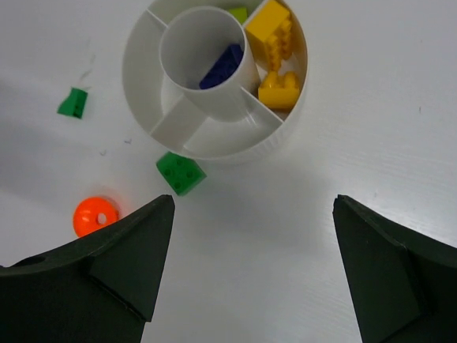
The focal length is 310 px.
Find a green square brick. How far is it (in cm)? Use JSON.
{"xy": [181, 174], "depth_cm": 30.9}
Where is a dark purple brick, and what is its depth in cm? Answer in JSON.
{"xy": [222, 67], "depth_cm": 26.7}
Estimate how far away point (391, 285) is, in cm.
8.7
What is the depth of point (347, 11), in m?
0.326
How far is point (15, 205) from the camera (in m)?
0.348
